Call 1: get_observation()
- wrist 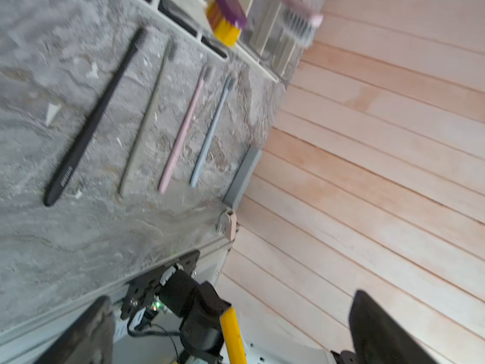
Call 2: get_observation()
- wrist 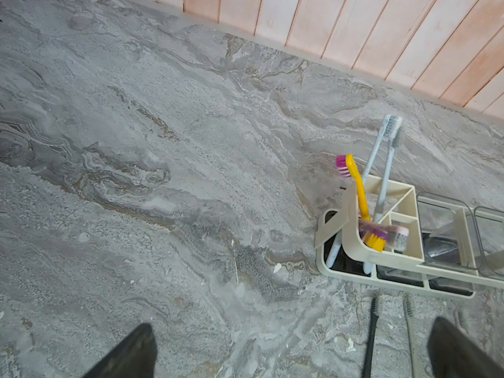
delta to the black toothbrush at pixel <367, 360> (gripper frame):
right by 85 mm; down by 243 mm; forward by 139 mm
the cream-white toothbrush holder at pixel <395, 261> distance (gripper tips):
225 mm
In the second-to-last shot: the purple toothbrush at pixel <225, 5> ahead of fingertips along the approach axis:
84 mm
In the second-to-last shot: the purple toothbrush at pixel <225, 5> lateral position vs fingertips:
left by 3 mm
